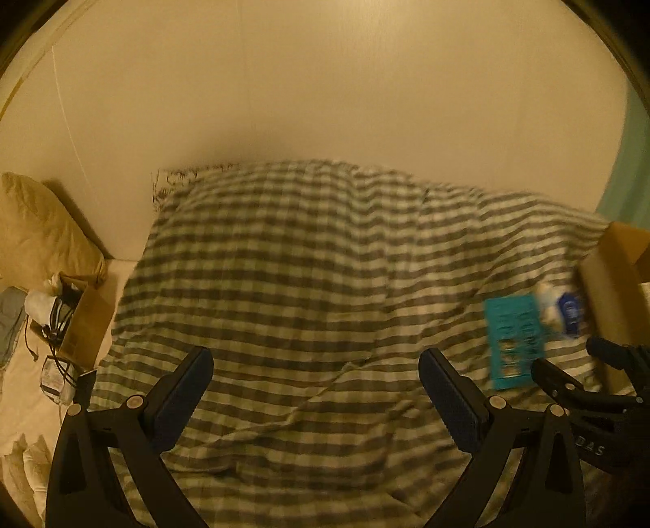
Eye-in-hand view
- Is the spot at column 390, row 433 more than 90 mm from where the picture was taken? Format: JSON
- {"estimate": true}
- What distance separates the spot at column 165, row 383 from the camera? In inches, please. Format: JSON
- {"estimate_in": 2.8}
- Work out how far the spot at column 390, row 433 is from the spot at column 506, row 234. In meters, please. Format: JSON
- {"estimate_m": 0.263}
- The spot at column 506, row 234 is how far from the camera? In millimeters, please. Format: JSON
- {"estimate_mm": 241}
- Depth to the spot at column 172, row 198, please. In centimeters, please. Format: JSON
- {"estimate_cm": 27.3}
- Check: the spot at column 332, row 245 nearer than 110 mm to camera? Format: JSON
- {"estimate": false}
